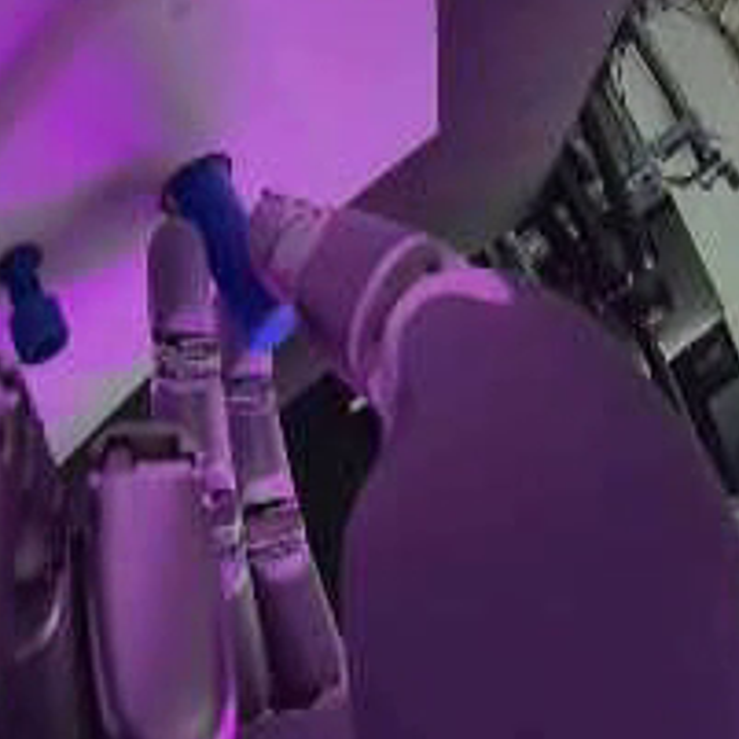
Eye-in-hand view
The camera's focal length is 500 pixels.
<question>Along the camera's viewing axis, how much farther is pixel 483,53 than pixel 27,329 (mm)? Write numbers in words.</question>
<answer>Eighty-eight millimetres</answer>
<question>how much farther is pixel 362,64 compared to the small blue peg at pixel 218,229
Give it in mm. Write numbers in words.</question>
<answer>Twenty-two millimetres</answer>
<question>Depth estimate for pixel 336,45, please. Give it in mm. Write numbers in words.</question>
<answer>One hundred twenty-five millimetres</answer>
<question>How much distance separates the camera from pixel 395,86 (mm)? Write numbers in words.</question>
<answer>One hundred sixty-three millimetres</answer>
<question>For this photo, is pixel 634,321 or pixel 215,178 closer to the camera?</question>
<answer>Pixel 215,178</answer>
